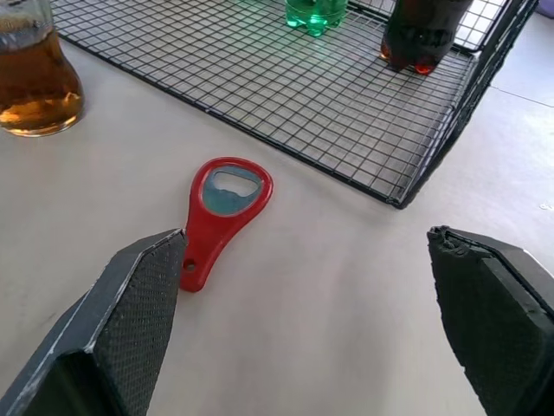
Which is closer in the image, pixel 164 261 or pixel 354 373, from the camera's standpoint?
pixel 164 261

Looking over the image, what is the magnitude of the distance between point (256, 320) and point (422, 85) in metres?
0.271

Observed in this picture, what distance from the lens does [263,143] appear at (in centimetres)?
23.0

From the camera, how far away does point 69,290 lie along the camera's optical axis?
5.80 inches

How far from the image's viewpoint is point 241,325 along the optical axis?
0.147 metres

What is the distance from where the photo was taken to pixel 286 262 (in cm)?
17.2

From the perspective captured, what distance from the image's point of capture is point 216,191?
0.195 meters

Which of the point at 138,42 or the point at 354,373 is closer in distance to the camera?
the point at 354,373

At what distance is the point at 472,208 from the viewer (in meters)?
0.216

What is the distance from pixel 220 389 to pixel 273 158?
0.455ft

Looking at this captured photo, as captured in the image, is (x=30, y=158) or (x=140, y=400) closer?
(x=140, y=400)

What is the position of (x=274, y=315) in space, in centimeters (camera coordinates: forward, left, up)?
(15.3, 0.0, -4.8)

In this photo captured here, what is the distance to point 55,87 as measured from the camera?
0.202 meters

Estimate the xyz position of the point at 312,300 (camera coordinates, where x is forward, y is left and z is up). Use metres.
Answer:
(0.161, -0.018, -0.044)

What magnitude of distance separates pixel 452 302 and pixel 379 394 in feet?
0.234

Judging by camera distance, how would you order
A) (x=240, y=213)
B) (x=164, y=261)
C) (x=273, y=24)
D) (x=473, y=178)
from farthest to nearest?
(x=273, y=24) → (x=473, y=178) → (x=240, y=213) → (x=164, y=261)

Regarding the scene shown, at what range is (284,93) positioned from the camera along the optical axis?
275 mm

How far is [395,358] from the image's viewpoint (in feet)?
0.477

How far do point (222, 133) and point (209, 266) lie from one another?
4.02 inches

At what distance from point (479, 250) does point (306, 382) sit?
9.1cm

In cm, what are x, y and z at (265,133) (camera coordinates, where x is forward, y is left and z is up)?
(23.7, 0.6, 5.1)

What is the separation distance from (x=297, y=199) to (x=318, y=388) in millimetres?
101

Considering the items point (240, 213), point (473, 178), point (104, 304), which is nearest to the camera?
point (104, 304)
